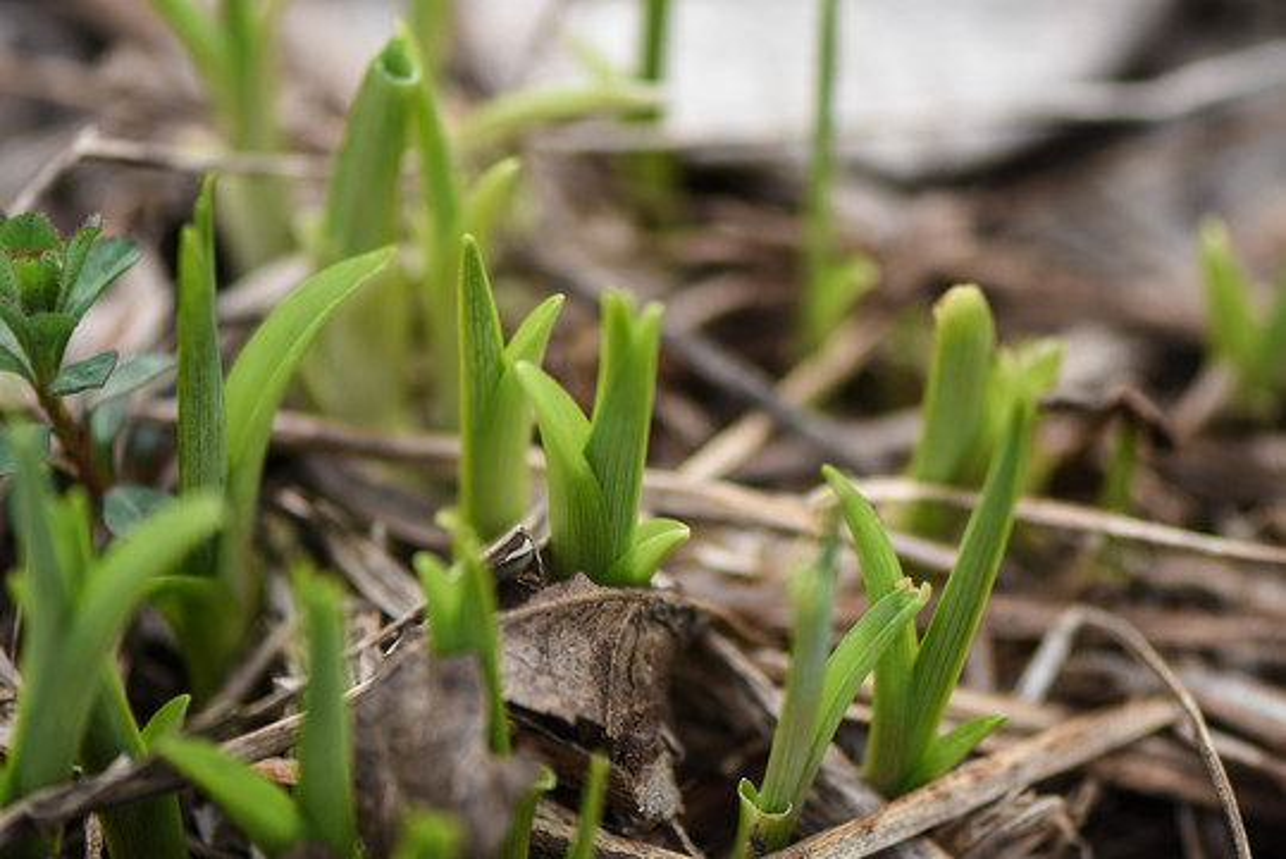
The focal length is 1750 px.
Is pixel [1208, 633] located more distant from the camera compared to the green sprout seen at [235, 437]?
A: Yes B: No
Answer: A
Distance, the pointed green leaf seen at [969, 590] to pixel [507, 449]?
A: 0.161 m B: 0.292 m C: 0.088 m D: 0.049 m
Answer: C
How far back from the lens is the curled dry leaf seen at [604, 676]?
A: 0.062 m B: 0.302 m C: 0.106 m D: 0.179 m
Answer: B
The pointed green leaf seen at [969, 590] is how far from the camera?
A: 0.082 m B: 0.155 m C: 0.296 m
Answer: C
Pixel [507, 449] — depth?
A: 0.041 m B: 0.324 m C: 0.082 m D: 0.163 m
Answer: B
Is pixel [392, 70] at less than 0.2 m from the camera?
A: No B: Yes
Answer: A
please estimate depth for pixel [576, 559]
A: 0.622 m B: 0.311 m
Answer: B
